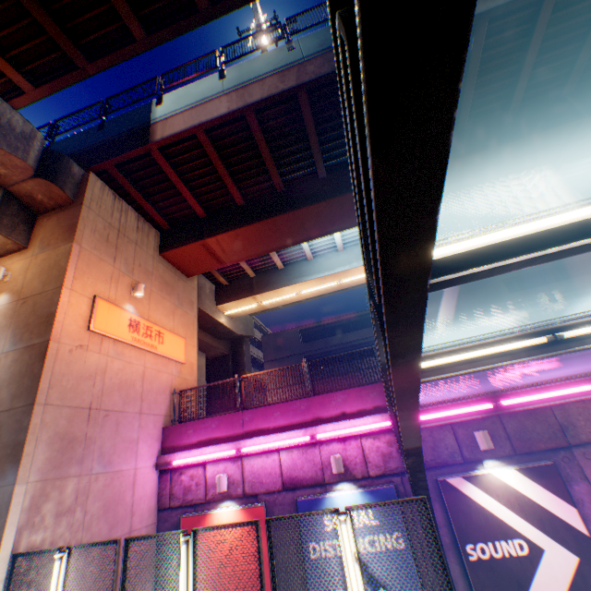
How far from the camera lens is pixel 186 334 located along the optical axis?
506 inches

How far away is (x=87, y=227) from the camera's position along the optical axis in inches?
360

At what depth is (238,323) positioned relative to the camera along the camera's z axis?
1994 centimetres

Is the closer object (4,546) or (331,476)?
(4,546)

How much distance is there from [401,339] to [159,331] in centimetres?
1052

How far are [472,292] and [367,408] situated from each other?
1027 inches

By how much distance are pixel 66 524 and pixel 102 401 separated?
2.67 meters

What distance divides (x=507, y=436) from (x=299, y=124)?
11129 mm

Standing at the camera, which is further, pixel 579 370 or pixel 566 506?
pixel 579 370

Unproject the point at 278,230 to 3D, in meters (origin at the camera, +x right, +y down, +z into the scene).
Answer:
(-0.71, -2.71, 12.31)

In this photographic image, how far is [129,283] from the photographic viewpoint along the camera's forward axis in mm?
10312

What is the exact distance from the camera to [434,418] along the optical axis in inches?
283

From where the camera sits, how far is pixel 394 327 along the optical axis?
2.24 meters

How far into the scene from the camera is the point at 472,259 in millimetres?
2580

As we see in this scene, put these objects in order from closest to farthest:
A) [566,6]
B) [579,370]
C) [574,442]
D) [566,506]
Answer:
[566,506], [574,442], [579,370], [566,6]

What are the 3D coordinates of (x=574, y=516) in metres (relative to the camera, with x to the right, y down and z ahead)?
(6.10, 4.83, 6.45)

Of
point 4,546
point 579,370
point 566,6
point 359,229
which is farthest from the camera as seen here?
point 566,6

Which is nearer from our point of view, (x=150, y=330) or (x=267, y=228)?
(x=150, y=330)

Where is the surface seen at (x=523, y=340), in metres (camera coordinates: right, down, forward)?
(3.64, 0.72, 4.73)

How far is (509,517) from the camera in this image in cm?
672

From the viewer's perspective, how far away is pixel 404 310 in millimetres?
2057

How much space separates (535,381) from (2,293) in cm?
1494

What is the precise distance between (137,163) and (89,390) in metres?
7.75
